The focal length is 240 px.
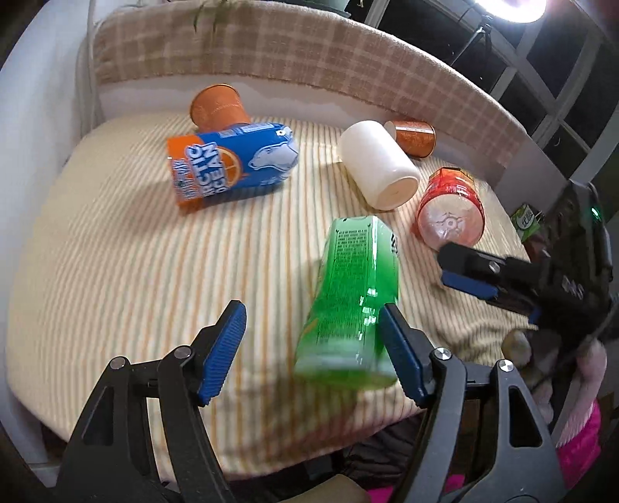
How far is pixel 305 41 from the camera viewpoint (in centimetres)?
24.9

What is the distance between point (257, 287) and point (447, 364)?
0.147 meters

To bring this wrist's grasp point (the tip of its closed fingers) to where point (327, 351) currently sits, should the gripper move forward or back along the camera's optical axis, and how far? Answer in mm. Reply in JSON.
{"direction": "back", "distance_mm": 24}

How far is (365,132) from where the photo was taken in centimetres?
24.9

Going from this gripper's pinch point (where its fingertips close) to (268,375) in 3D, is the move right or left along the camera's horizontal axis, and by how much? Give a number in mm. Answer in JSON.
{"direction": "left", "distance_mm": 29}

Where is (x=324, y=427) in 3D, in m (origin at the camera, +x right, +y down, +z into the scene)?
(0.010, 0.128, 0.130)

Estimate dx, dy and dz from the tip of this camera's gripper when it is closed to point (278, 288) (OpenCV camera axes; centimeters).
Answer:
(-2.5, 0.0, 5.6)

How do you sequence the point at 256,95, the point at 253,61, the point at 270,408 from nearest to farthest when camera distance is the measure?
1. the point at 270,408
2. the point at 253,61
3. the point at 256,95

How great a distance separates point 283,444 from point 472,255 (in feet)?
0.566

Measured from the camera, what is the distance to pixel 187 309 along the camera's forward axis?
6.11 inches

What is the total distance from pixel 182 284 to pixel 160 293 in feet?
0.064

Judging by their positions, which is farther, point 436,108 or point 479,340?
point 436,108

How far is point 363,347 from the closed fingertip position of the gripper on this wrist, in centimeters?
3.9

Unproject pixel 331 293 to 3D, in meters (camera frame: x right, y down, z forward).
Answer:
(0.012, 0.028, 0.130)

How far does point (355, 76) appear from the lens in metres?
0.298

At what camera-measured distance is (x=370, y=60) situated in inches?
10.78

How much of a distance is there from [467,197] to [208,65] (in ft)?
1.263

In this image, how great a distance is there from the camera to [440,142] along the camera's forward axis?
40.8cm

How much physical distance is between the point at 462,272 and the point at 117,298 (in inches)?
9.64

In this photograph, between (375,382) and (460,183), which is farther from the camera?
(460,183)

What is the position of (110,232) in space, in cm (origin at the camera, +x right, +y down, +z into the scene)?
(-18.5, -1.1, 16.4)

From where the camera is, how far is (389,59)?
0.271 meters

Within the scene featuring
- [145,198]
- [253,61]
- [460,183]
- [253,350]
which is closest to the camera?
[253,350]

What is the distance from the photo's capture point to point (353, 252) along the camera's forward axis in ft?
0.479

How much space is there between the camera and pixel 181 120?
0.283m

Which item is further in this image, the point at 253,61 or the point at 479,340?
the point at 253,61
